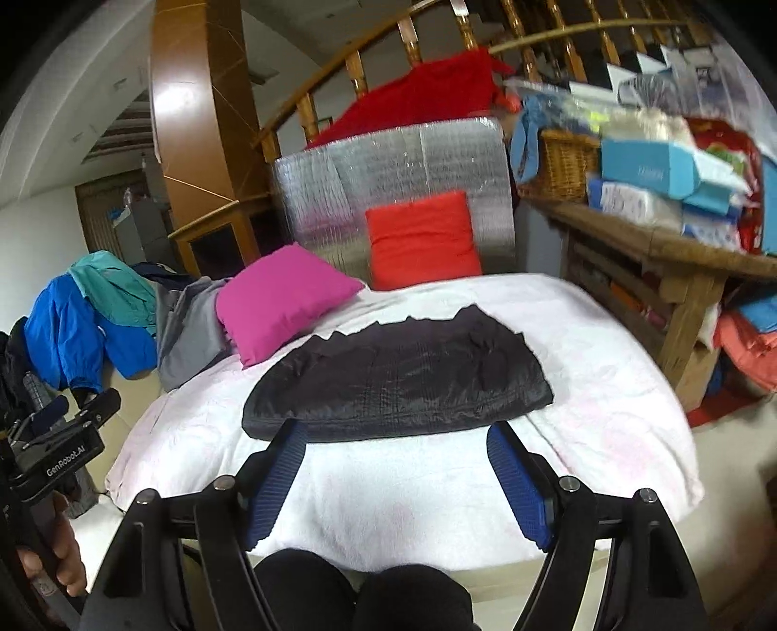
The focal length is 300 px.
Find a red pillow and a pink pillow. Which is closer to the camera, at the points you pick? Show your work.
Red pillow: pixel (422, 241), depth: about 106.0 cm
Pink pillow: pixel (279, 296), depth: about 78.1 cm
Compare the depths: 78.1 < 106.0
Closer to the camera: pink pillow
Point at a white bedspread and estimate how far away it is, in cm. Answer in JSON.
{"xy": [368, 505], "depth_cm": 36.7}
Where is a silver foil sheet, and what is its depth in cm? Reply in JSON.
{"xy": [328, 187], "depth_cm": 111.8}
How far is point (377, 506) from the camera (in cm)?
36.2
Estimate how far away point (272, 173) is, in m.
1.078
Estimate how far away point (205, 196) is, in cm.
95.6
